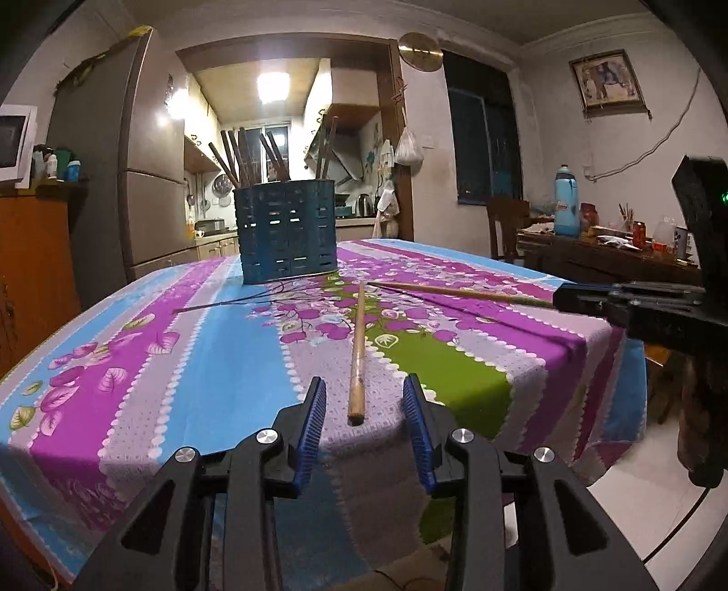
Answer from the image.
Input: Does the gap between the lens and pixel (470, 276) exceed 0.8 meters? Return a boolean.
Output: False
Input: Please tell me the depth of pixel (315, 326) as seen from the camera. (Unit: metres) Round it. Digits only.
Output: 0.22
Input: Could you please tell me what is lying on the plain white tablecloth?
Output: The tablecloth isn't plain white; it has colourful stripes with a floral pattern, and thin sticks are lying on it.
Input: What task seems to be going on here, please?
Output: The robot seems to be picking up thin sticks from the table, probably to put them in the blue basket with the others.
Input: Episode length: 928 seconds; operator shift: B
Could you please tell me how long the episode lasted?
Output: 928 seconds
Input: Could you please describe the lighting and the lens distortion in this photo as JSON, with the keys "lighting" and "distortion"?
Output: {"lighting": "indoor, with a bright ceiling light in the back room", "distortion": "strong wide-angle curving"}
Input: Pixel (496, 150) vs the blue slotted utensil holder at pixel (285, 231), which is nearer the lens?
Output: blue slotted utensil holder at pixel (285, 231)
